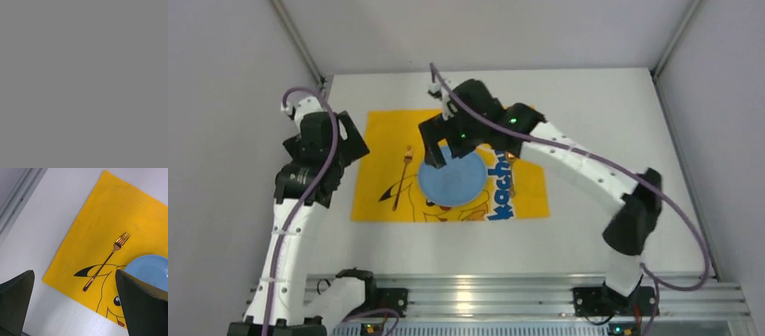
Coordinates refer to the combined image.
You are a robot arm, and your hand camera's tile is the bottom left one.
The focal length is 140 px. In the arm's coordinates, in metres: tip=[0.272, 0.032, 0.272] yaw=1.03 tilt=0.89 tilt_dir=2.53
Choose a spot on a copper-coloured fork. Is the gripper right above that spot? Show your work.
Copper-coloured fork: at (106, 262)
Where the gripper would land: (67, 263)
Error right in the image ≈ 0.111 m
Error up in the image ≈ 0.004 m
Image right, in the arm's axes = (cos(yaw), sin(yaw)) = (cos(1.03), sin(1.03)) = (0.515, 0.857)
Image up, in the arm's axes = (-sin(yaw), cos(yaw)) = (-0.857, 0.515)
Move = error right × image right + error up × image up = 0.111 × (0.515, 0.857) + 0.004 × (-0.857, 0.515) = (0.054, 0.097) m
Goal = tip + move = (0.272, 0.032) + (0.054, 0.097) = (0.326, 0.129) m
Distance to move = √(0.054² + 0.097²) = 0.111 m
Lined up (within 0.02 m)? 0.111 ≥ 0.02, so no
